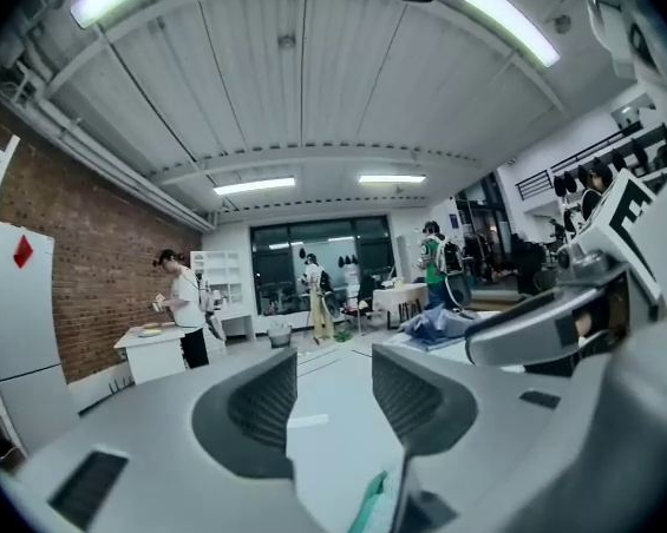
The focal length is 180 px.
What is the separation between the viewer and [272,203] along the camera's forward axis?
12.180 ft

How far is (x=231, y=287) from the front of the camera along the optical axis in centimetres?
337.0

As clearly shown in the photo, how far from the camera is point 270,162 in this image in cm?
207.4

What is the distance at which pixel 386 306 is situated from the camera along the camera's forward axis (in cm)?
268.9

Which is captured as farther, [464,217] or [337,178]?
[464,217]

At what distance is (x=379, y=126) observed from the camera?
1.897m

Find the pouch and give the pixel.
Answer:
[370,517]

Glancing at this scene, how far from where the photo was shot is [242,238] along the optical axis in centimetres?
370.9

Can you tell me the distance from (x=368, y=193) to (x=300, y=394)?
13.616 ft

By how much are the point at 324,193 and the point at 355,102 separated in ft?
7.294

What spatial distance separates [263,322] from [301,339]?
1.032 meters

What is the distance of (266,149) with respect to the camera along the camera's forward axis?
2055mm

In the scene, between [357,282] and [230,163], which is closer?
[230,163]

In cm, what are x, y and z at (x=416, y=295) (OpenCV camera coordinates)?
(127.8, 45.4, 260.0)

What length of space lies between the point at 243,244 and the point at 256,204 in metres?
0.930

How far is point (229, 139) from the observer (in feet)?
5.697

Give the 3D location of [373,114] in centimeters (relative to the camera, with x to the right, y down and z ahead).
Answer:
(47.1, -180.3, 169.9)

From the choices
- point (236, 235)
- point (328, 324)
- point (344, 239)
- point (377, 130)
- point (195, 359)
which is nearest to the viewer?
point (195, 359)
